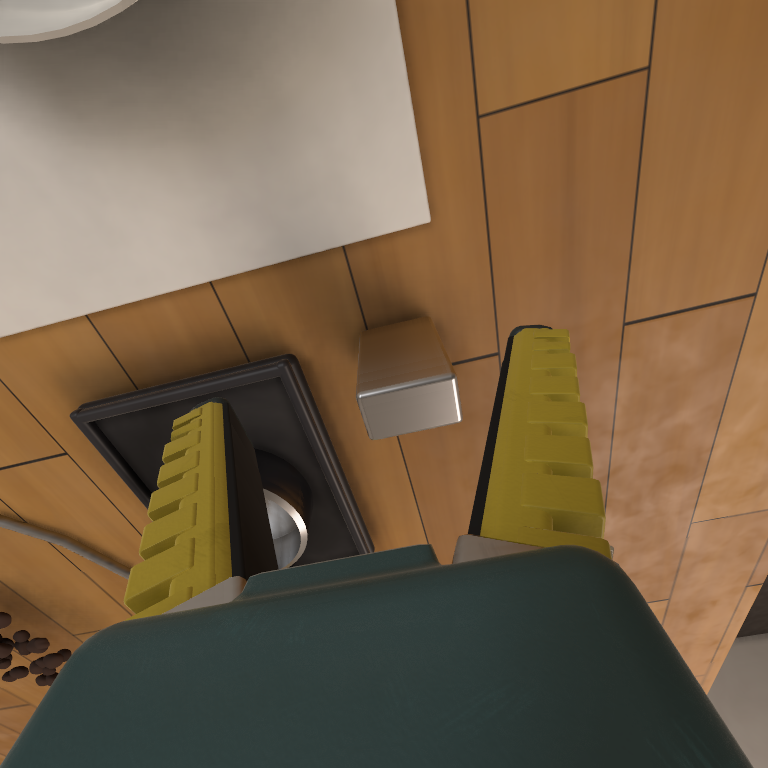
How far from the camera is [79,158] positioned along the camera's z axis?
172mm

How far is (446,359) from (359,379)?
4.2 cm

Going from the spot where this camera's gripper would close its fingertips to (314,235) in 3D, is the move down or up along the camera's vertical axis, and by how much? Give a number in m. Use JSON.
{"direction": "up", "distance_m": 0.084}

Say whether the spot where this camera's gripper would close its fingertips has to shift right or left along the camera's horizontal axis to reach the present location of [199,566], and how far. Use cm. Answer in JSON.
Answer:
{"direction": "left", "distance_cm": 3.1}

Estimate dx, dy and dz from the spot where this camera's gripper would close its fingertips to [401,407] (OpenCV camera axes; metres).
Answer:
(0.013, 0.006, 0.020)

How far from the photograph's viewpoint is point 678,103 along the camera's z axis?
0.17 metres

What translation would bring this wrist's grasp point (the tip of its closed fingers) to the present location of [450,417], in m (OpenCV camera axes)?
(0.036, 0.011, 0.024)

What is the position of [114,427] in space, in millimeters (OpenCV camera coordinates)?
(-176, 28, 232)

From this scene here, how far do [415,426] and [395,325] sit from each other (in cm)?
7.6

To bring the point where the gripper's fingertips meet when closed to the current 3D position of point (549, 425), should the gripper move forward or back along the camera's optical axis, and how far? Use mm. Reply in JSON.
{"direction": "back", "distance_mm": 60}

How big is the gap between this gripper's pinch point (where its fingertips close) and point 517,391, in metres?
0.06

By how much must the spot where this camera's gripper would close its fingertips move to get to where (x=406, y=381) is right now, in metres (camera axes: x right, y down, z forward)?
(0.015, -0.005, 0.016)

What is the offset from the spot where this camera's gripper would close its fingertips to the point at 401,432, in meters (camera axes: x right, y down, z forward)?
(0.013, 0.019, 0.027)

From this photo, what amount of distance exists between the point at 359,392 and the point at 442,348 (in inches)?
1.92

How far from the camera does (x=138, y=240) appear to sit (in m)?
0.19

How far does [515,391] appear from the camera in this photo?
9.4cm

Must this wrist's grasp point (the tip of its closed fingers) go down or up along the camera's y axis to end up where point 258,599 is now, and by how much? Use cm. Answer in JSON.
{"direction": "down", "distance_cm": 2.7}

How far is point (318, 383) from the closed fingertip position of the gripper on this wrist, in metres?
0.11

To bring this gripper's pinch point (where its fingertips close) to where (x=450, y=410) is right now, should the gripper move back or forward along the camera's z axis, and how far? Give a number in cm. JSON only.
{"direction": "forward", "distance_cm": 2.2}

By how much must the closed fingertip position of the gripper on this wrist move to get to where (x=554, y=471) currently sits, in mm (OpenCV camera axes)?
(39, 13, -69)
